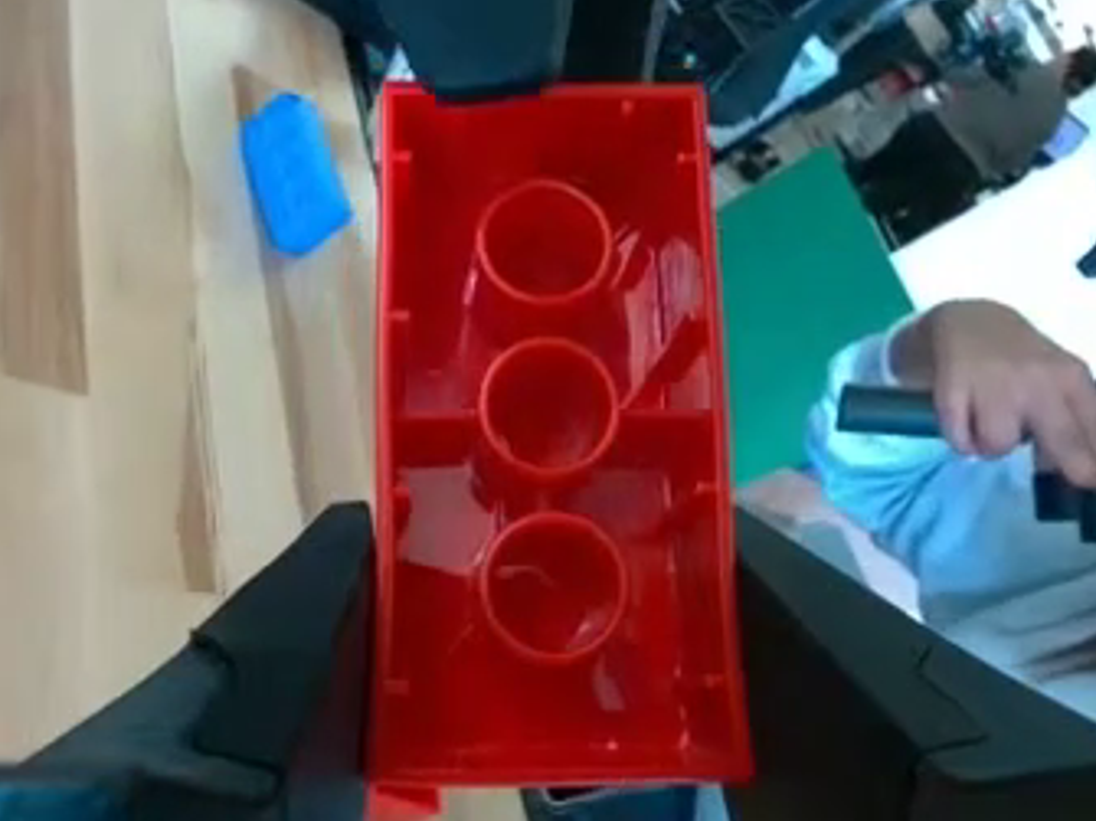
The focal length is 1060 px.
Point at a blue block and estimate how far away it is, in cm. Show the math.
Location: (292, 174)
Edge pixels: (269, 104), (316, 244)
Size in pixels = √((316 − 269)² + (244 − 104)²) = 148 px
Real size ≈ 7.0 cm
Distance from the camera = focal length × real size ÷ size in pixels = 1060 × 7.0 ÷ 148 = 50.1 cm
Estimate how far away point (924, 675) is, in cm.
7.0
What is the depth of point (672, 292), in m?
0.100
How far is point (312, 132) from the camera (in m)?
0.480
